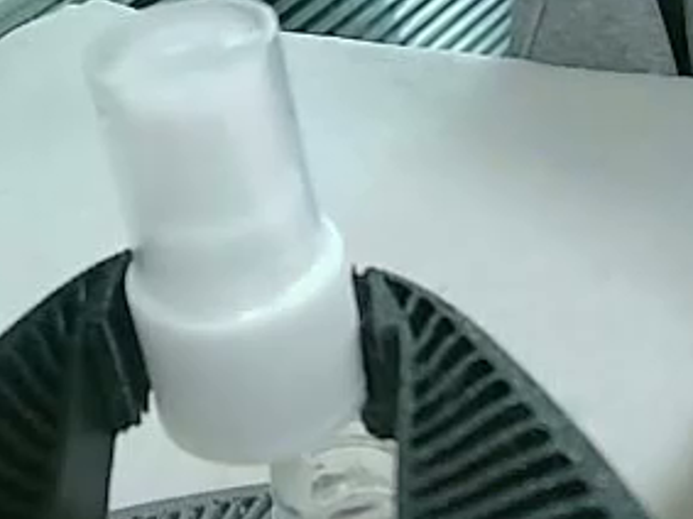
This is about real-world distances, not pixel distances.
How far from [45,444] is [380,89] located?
1.734ft

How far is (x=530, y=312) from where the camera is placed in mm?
445

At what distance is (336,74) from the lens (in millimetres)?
640

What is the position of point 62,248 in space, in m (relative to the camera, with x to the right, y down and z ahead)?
(-0.141, -0.005, 0.542)

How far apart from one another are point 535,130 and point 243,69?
0.452m

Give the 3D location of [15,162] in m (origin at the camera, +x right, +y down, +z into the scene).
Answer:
(-0.191, -0.055, 0.626)

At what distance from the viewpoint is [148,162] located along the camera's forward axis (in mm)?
112

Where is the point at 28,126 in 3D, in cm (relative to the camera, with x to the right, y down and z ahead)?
(-19.5, -8.1, 66.3)

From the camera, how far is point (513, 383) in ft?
0.358

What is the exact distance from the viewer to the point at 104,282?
0.408 ft

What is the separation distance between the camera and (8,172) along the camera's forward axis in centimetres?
62.0

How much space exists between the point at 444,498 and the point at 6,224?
20.21 inches

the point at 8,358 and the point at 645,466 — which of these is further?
the point at 645,466

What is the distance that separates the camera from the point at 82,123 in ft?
2.131

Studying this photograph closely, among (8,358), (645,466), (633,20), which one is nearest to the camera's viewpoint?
(8,358)

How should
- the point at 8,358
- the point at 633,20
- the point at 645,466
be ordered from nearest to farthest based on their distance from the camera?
the point at 8,358 < the point at 645,466 < the point at 633,20

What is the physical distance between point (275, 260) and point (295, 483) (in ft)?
0.114

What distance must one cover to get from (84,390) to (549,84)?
0.501 meters

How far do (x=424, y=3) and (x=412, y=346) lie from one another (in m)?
1.201

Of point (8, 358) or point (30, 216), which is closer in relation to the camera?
point (8, 358)

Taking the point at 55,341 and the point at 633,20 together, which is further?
the point at 633,20

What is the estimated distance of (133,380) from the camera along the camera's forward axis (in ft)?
0.406

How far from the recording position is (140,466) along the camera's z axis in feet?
1.357
